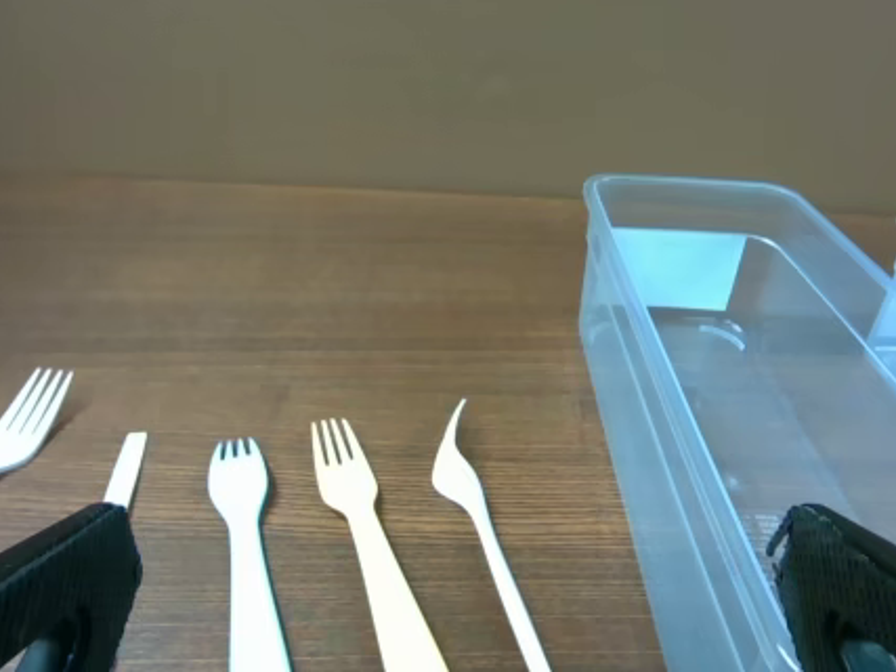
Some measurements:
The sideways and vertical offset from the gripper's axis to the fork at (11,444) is 22.2 cm left and 13.9 cm down.
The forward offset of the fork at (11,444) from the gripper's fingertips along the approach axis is 19.4 cm.
